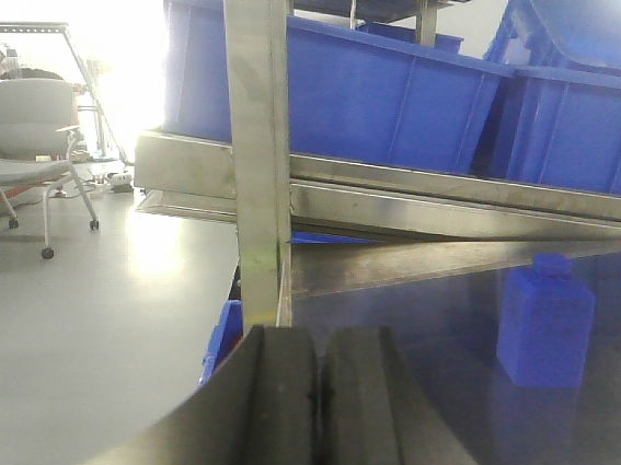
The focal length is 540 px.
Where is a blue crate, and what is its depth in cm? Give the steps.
Pixel: (579, 130)
Endpoints: (577, 188), (593, 73)
Apparent size = √((593 - 577)² + (188 - 73)²) = 116 px
Physical size ≈ 14.7 cm
Depth = focal length · physical size / apparent size = 540 · 14.7 / 116 = 68.4 cm
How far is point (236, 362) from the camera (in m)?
0.097
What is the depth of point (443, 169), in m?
0.769
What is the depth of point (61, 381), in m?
1.677
